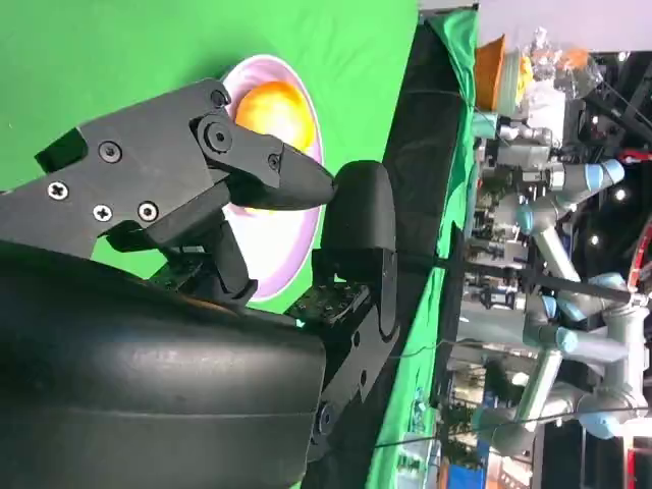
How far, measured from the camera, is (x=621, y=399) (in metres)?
1.116

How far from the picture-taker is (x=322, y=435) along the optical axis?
88 mm

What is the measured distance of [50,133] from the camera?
0.204 m

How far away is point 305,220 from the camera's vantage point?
42.8cm
